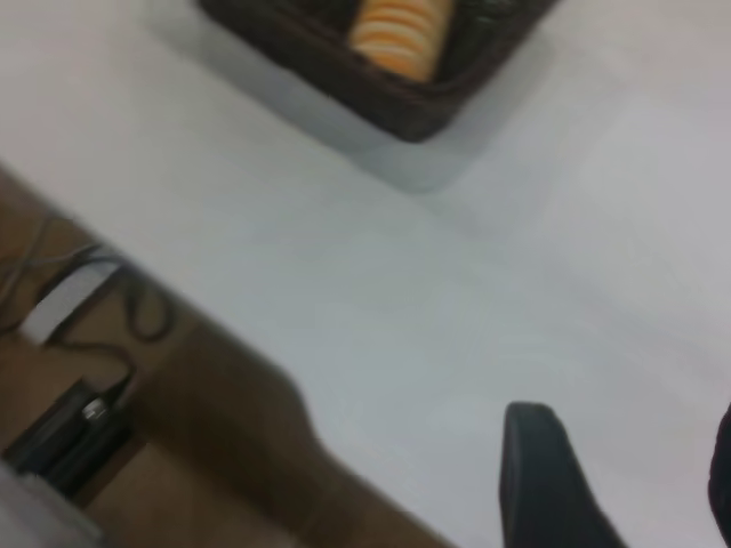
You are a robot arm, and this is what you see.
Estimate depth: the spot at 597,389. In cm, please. The camera is 43 cm from the spot at 597,389.
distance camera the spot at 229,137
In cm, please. It's 51 cm away.
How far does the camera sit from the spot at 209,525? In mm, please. Its depth is about 1163 mm.
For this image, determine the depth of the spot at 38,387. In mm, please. Its depth is about 1263 mm.
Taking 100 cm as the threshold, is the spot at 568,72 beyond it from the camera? No.
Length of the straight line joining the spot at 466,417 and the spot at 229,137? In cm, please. 26 cm
